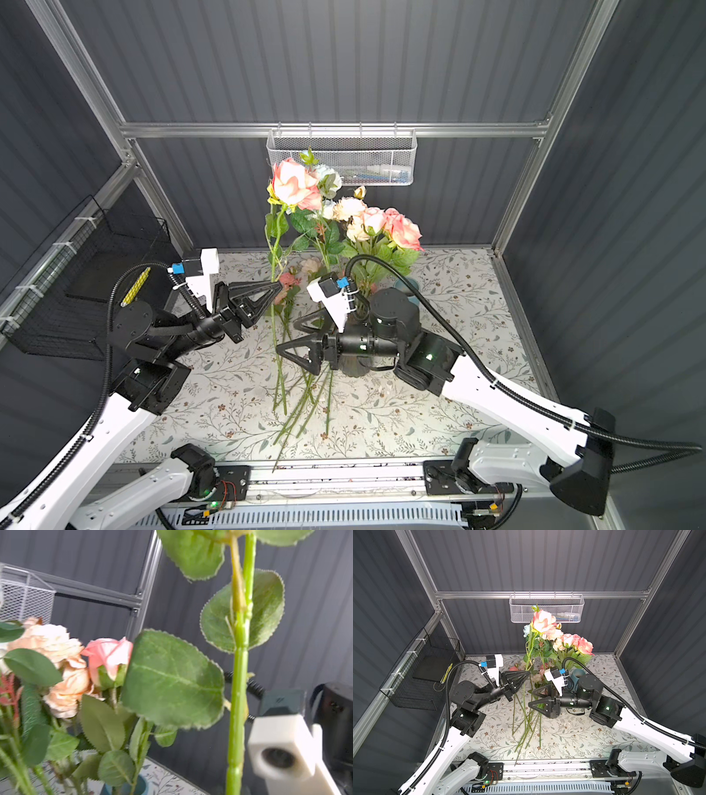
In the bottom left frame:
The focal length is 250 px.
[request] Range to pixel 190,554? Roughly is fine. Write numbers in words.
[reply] nine centimetres
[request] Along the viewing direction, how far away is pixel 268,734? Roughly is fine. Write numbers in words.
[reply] thirteen centimetres
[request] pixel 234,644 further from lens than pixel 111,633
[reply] no
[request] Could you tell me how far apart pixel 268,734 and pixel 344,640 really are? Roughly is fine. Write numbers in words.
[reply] sixty-five centimetres
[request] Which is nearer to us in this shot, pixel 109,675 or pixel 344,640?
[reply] pixel 109,675
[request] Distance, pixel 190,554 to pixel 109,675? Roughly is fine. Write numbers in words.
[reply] twenty-four centimetres
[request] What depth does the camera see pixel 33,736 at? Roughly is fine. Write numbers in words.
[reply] twenty-four centimetres
